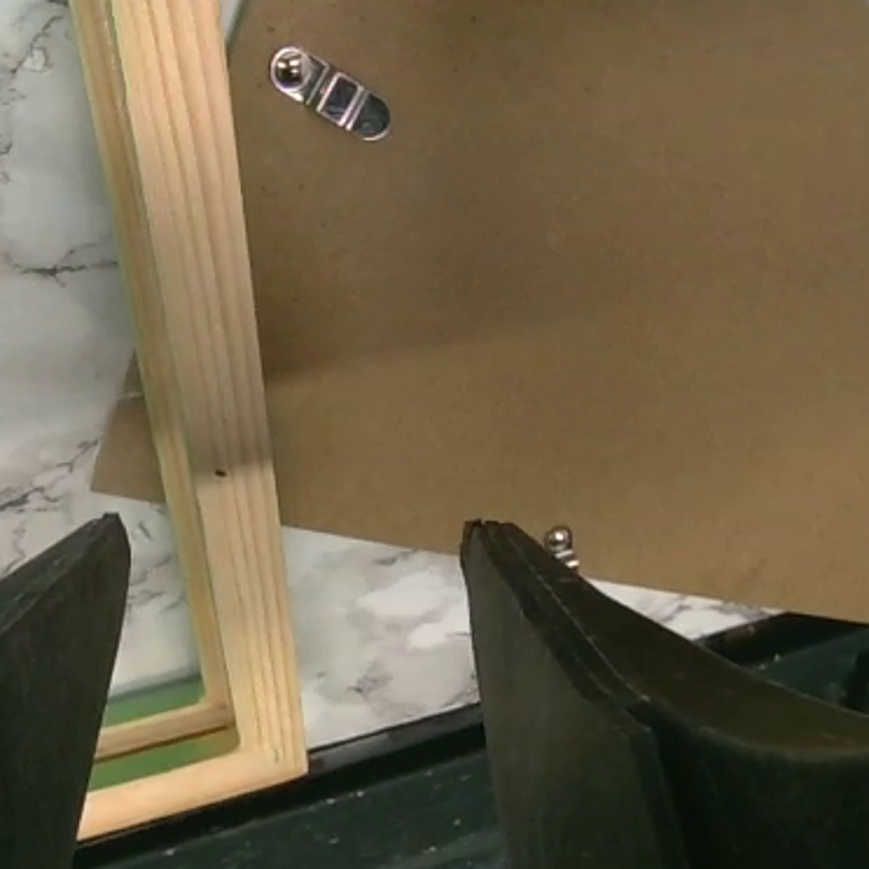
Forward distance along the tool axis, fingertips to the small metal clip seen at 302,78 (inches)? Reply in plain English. Roughly 2.6 inches ahead of the tips.
